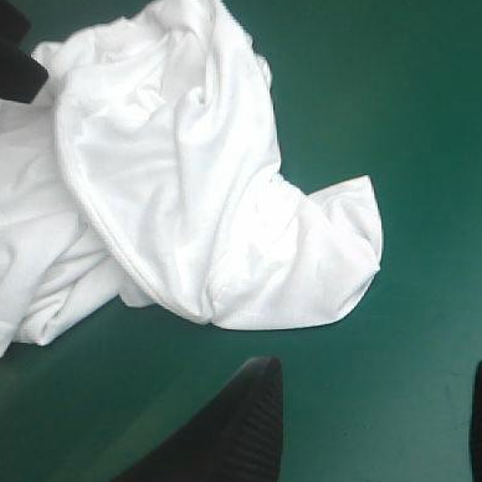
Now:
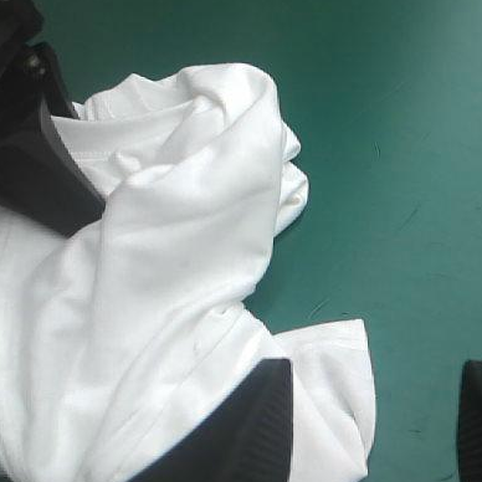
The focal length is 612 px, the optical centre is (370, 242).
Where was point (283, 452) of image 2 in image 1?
on the gripper
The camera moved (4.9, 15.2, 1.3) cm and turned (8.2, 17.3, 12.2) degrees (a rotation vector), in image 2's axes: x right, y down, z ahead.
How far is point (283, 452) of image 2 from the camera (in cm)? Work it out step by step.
Same point in image 1: it moves with the camera, so can't triangulate
Depth ≈ 11.0 cm
